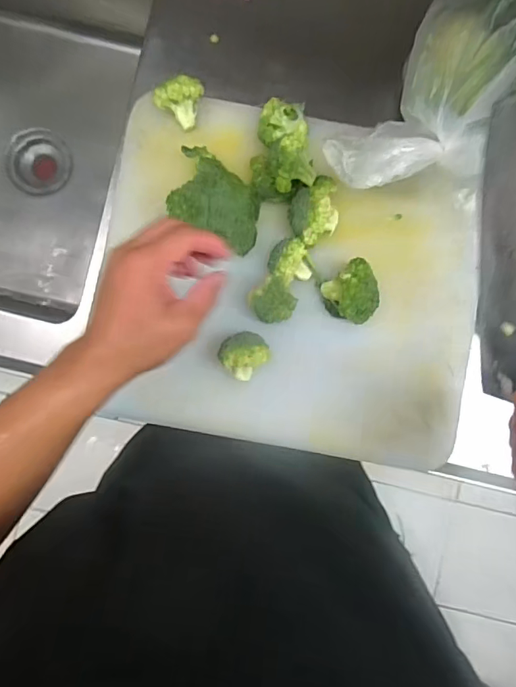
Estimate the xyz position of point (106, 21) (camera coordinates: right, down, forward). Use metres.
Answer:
(-0.323, -0.689, 1.030)

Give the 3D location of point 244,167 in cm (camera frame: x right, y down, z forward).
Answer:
(-1.4, -18.3, 49.7)

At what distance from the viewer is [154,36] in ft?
1.71

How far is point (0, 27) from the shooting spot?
0.83 metres

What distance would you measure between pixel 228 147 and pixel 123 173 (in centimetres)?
11.2

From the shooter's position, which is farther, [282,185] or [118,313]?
[282,185]

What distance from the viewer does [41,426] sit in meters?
0.32

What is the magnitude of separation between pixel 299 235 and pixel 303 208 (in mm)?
26

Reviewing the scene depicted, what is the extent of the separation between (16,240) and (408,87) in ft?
2.38

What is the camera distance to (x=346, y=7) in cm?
51.4

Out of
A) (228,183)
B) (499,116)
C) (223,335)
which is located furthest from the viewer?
(223,335)

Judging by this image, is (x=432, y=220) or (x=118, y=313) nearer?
(x=118, y=313)

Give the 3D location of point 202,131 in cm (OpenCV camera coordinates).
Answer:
(-5.7, -21.7, 49.2)

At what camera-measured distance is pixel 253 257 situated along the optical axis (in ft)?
1.64

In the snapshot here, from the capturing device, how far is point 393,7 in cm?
49.9

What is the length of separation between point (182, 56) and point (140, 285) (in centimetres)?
34.0

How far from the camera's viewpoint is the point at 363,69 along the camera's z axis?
502 millimetres

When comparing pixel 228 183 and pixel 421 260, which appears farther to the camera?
pixel 421 260

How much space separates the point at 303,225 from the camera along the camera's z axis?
0.47 meters

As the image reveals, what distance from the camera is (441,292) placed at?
19.29 inches

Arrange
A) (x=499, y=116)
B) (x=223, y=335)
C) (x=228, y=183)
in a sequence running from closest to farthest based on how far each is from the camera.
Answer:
(x=499, y=116)
(x=228, y=183)
(x=223, y=335)

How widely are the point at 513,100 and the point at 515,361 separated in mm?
168
